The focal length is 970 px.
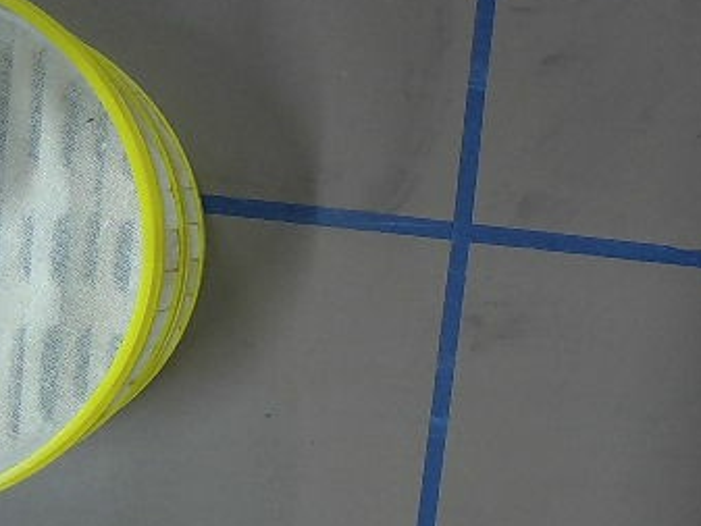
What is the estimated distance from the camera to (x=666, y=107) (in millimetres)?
515

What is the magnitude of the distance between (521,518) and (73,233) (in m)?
0.28

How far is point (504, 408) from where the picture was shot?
517mm

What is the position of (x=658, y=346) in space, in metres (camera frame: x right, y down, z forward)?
(0.168, 0.045, 0.518)

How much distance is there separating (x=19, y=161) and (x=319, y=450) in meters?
0.21

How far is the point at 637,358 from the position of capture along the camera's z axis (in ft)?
1.70

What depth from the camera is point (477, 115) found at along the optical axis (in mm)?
514

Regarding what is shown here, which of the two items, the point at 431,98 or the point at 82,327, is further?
the point at 431,98

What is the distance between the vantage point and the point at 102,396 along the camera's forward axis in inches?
15.37

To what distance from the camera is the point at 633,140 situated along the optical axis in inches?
20.29

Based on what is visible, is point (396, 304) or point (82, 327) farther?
point (396, 304)

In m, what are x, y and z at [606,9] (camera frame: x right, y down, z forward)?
(0.135, -0.133, 0.513)

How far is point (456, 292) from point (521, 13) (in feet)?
0.49

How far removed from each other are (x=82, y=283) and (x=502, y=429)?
23.3 centimetres

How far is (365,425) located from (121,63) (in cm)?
22.6

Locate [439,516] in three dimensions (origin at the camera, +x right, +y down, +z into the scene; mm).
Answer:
(49, 139, 517)

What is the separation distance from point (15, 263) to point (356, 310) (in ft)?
0.57

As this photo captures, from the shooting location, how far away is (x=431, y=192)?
1.687 feet

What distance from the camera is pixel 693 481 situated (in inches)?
20.45

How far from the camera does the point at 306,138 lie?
1.682 ft
